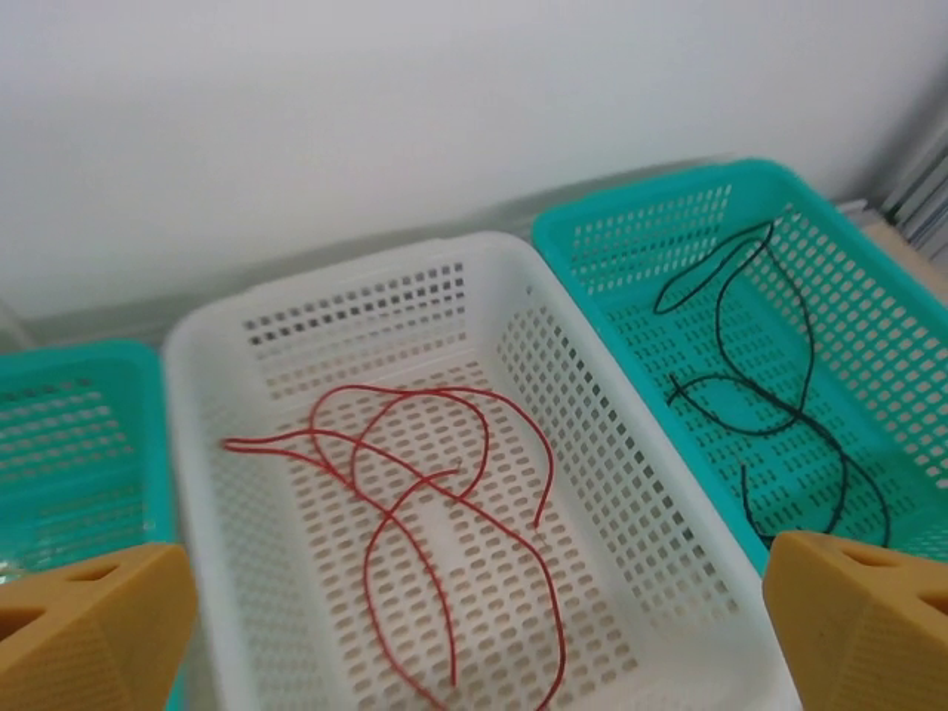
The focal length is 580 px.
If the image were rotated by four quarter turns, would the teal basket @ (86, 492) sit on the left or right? left
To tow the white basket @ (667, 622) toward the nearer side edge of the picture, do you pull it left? no
